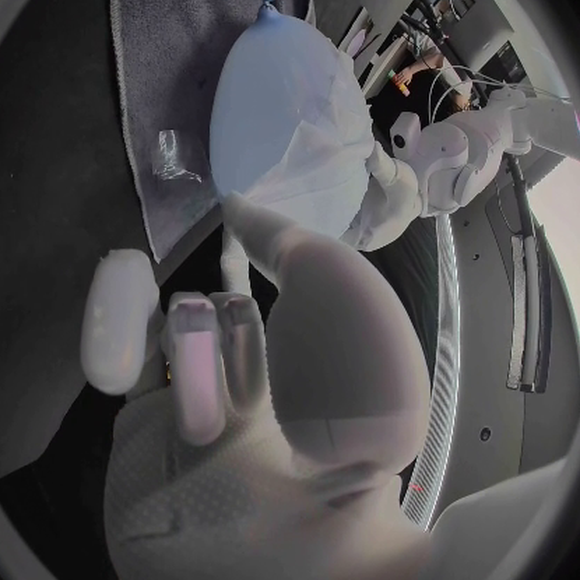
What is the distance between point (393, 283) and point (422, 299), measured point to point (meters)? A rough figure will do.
0.5 m
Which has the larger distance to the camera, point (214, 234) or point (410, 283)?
Point (410, 283)
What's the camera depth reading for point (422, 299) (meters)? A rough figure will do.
1.5 m
